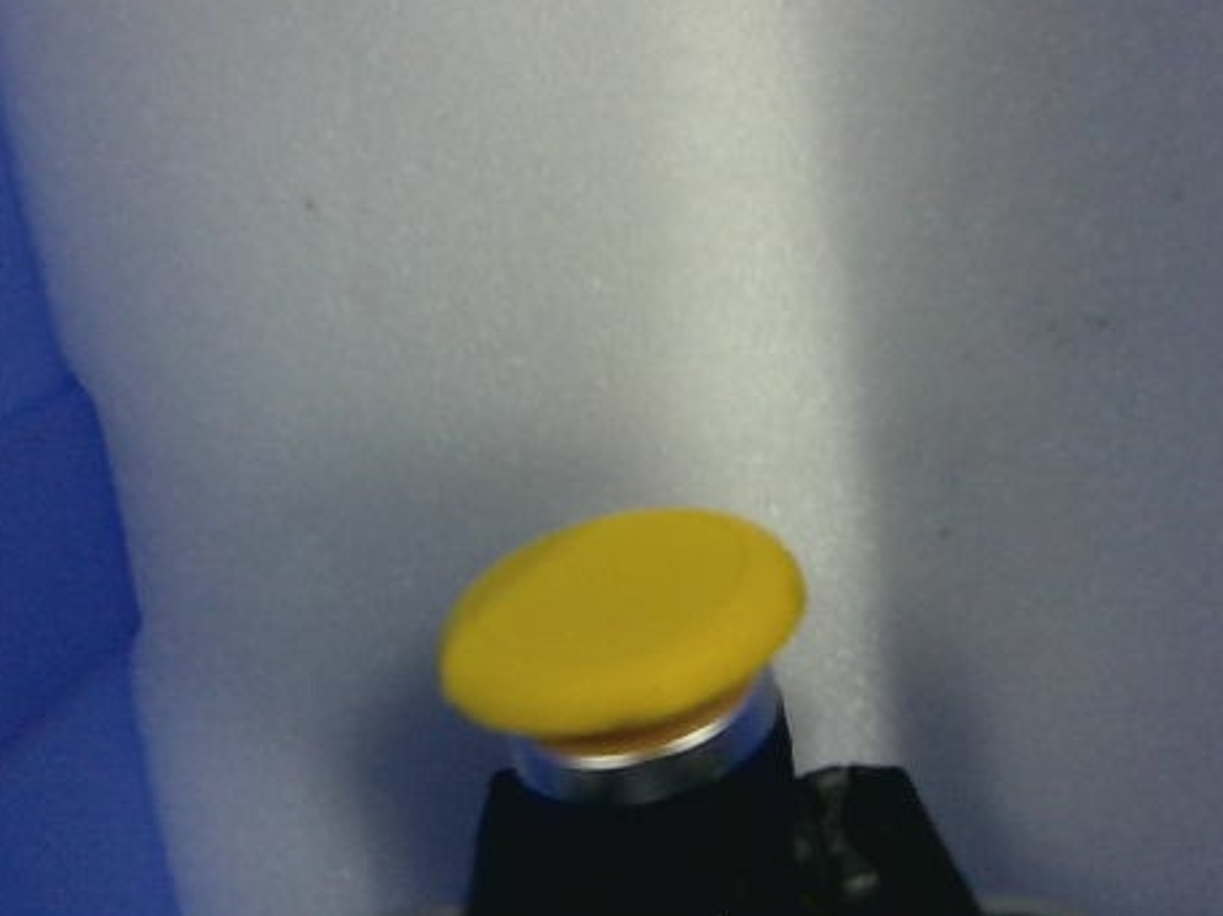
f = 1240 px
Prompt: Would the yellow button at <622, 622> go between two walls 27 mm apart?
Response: no

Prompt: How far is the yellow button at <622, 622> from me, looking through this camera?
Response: ~133 mm

